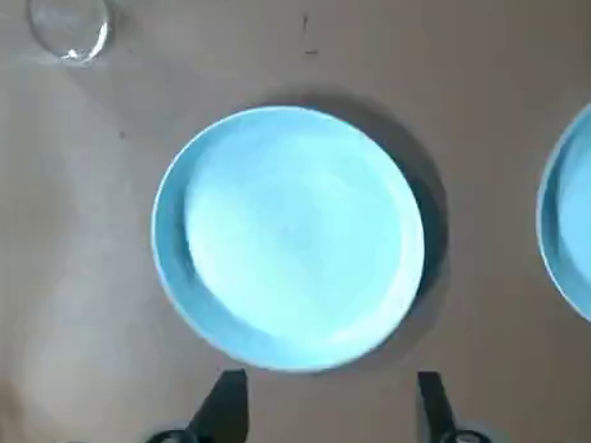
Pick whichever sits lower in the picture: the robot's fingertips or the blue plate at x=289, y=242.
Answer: the robot's fingertips
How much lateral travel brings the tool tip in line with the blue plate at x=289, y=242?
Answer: 4 centimetres to the left
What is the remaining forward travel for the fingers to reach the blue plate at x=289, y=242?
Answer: 21 centimetres
